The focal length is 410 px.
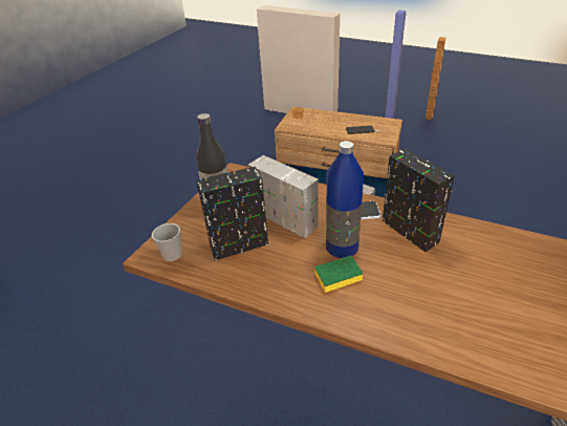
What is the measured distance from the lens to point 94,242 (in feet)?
7.83

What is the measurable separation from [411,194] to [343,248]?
21.9 centimetres

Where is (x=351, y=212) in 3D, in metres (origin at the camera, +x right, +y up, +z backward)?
(0.164, 0.001, -0.967)

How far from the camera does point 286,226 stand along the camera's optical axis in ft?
3.79

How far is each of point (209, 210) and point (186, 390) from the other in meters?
1.01

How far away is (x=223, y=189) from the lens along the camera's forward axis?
37.91 inches

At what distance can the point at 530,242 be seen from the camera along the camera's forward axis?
1.05 metres

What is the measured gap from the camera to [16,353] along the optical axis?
189.6cm

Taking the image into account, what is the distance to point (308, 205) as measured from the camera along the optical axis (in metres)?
1.07

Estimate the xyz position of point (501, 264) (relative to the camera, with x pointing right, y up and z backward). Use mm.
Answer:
(555, -134, -1004)

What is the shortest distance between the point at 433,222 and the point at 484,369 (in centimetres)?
34.3

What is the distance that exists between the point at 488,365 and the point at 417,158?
0.48 m

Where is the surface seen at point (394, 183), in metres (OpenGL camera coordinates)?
(0.292, 0.077, -1.046)

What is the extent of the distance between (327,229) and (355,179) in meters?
0.17

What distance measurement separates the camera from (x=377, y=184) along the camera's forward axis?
2297 mm

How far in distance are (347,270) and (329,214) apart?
0.458ft

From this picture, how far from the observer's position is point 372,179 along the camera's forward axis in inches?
91.78

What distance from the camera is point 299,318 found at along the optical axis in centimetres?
93.3
